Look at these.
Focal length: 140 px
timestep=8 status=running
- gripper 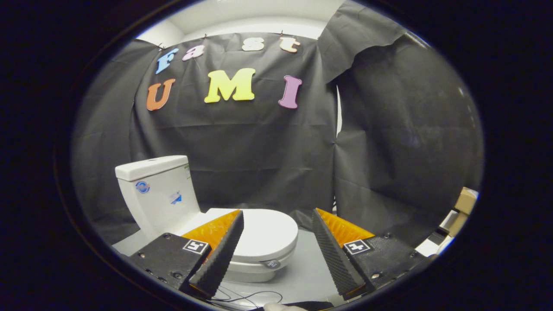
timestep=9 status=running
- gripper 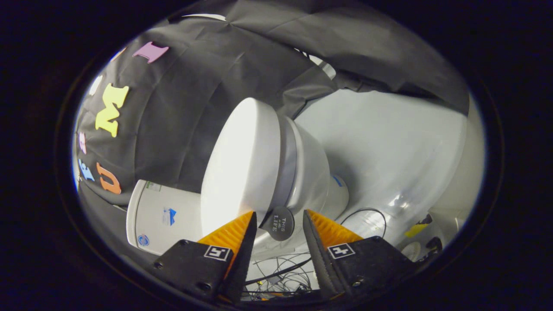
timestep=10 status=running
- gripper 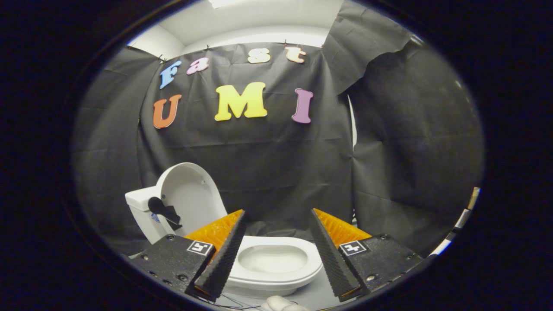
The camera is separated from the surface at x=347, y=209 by 39.4 in.
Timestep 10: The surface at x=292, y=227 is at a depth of 44.7 in.
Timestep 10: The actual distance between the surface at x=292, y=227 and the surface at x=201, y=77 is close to 69.9 in.
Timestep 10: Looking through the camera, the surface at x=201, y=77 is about 33.9 in away.
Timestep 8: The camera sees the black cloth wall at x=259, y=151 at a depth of 44.3 in.
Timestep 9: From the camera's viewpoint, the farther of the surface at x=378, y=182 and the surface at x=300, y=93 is the surface at x=300, y=93.
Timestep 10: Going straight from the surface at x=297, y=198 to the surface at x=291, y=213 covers 6.4 in.
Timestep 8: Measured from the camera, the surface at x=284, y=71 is 37.7 in away.
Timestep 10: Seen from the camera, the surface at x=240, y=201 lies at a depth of 42.2 in.
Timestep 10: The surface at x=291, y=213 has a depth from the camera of 45.4 in.
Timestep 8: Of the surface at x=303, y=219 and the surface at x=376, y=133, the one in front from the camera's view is the surface at x=376, y=133.
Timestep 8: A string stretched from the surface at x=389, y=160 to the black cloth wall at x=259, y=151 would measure 36.7 in.
